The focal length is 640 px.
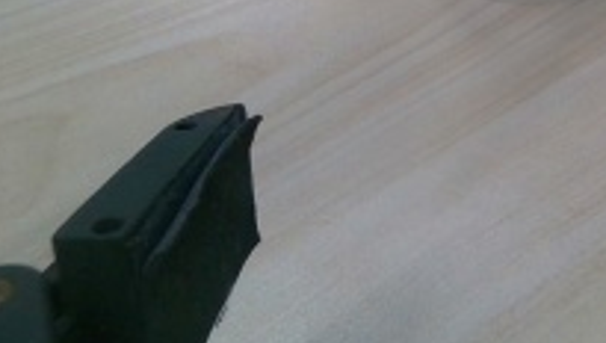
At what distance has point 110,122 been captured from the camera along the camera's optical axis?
179 millimetres

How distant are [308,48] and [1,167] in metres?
0.084

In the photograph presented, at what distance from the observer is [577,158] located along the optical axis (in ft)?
0.555

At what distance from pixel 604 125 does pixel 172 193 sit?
0.141 m

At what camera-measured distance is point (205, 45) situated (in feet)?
0.630

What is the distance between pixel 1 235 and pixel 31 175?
1.6 cm

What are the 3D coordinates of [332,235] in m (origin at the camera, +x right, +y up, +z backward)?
(0.008, -0.015, -0.161)

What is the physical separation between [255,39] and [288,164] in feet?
0.145

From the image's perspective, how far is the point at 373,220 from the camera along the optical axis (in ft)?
0.533

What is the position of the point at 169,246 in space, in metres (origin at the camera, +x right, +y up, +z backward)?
(-0.014, -0.008, -0.075)

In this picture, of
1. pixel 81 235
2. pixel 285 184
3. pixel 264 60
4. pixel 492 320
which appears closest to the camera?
pixel 81 235

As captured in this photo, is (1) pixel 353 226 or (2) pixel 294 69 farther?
(2) pixel 294 69

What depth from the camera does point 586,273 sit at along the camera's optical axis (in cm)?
15.3

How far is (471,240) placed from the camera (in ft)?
0.519

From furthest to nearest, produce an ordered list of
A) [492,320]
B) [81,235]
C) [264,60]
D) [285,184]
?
[264,60] > [285,184] > [492,320] > [81,235]

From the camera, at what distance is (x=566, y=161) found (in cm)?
16.9

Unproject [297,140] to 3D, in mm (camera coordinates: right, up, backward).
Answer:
(-1, 9, -175)

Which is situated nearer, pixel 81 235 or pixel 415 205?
pixel 81 235

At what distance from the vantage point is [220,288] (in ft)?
0.294

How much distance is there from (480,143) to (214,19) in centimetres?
8.8

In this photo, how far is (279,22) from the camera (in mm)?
197

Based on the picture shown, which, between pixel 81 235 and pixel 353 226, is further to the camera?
pixel 353 226

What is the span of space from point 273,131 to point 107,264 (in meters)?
0.109
